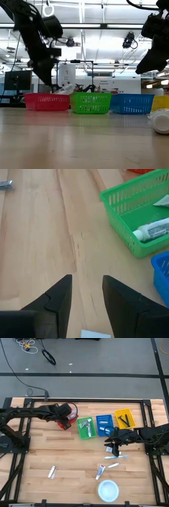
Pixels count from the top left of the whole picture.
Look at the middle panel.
**Question:** Do the fingers need to come up or go down in the wrist cam's view to aim at the green basket near (140, 207)?
**Answer:** Nudge it up.

**Question:** How far forward until the jaws are level with the green basket near (140, 207)? Roughly is fine.
**Answer:** It's 0.19 meters.

**Question:** For alignment with the green basket near (140, 207), what lateral step should the arm take? Roughly is fine.
**Answer:** Looks like 0.11 meters right.

